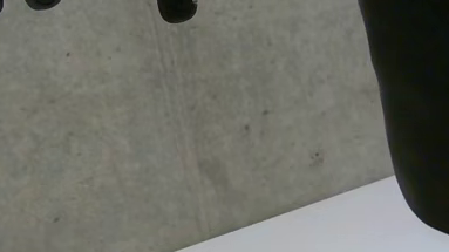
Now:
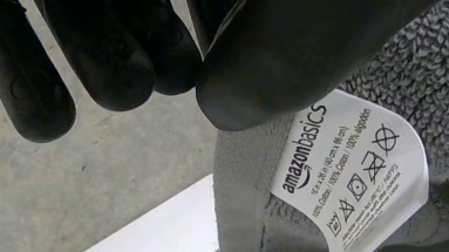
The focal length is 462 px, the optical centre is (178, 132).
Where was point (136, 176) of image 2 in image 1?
[105, 238]
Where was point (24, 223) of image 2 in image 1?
out of view
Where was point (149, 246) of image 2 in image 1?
out of view
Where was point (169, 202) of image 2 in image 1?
out of view
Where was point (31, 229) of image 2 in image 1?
out of view
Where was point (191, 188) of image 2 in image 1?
out of view
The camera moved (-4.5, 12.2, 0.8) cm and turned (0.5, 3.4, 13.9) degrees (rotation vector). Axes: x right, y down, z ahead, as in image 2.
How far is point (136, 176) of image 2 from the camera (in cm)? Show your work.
In image 1: (105, 238)
Lens distortion: small
With the camera's turn undone = (105, 238) rotated by (-0.5, -3.4, -13.9) degrees = (105, 261)
Parallax in y = 261 - 176 = 85 px
Pixels from centre = 261 - 132 = 129 px
Depth = (focal length × move down - pixels from centre × move ahead) / parallax = (462 × 12.2 - 129 × 0.8) / 85 = (5636.4 - 103.2) / 85 = 5533.2 / 85 = 65.1 cm
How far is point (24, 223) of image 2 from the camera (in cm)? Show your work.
In image 1: out of view, so can't triangulate
Depth ≈ 59.4 cm
